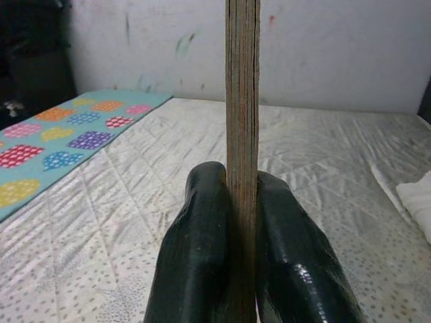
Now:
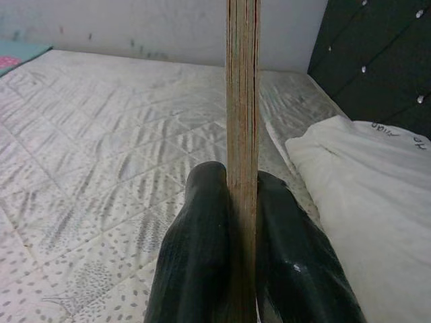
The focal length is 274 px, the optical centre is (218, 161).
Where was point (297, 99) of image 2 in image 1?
[406, 142]
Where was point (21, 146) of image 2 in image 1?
[155, 175]
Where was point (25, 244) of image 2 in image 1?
hidden
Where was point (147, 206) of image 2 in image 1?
hidden
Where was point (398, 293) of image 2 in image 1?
out of view
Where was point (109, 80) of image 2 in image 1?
[218, 122]
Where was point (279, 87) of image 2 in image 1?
[384, 130]
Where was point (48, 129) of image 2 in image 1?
[174, 162]
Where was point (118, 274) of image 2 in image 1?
hidden
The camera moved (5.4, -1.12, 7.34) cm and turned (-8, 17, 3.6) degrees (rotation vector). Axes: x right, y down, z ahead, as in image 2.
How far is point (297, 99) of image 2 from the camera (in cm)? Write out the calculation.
Same point in image 1: (406, 142)
Lens distortion: small
Without the rotation = (406, 142) rotated by (8, -17, -3.6) degrees = (304, 100)
Parallax in x = 304 - 297 = 7 px, too small to triangulate
Estimated depth ≈ 108.3 cm
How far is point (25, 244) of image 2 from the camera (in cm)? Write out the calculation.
Same point in image 1: hidden, so can't triangulate
Estimated depth ≈ 45.5 cm
